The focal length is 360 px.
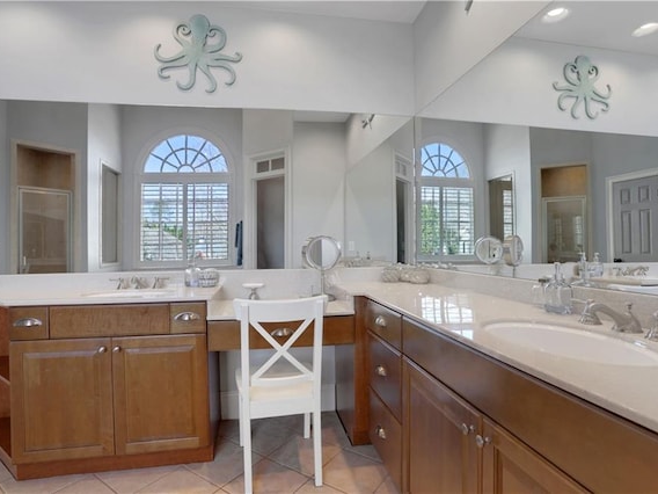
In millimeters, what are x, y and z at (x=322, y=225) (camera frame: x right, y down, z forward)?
(-46, -154, 2593)

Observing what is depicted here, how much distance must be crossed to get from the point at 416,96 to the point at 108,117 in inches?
83.2

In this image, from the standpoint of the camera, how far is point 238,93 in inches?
97.0

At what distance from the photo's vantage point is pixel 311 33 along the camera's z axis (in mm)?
2530

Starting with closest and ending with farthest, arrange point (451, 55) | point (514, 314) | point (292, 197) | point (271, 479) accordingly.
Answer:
point (514, 314) → point (271, 479) → point (451, 55) → point (292, 197)

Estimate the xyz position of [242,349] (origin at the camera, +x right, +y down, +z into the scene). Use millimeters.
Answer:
(-394, 468, 1651)

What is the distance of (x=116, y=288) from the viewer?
229 cm

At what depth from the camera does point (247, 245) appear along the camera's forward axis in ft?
8.15

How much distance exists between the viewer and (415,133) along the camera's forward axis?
8.70ft

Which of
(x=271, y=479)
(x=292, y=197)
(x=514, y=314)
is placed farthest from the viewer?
(x=292, y=197)

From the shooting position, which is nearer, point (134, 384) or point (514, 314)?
point (514, 314)

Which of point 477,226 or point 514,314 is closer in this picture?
point 514,314

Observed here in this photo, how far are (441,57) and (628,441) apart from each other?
7.40 feet

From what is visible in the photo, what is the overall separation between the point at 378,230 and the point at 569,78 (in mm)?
1585

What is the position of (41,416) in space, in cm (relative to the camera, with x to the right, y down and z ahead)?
(-143, 84, 179)

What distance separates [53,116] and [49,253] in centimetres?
87

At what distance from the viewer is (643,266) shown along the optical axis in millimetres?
1144

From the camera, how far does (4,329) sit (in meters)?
2.24

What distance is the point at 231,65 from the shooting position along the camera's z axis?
2441 mm

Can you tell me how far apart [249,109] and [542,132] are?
1796mm

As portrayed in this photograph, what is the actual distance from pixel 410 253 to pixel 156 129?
6.47ft

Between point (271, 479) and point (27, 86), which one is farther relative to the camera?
point (27, 86)

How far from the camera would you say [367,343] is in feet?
6.48
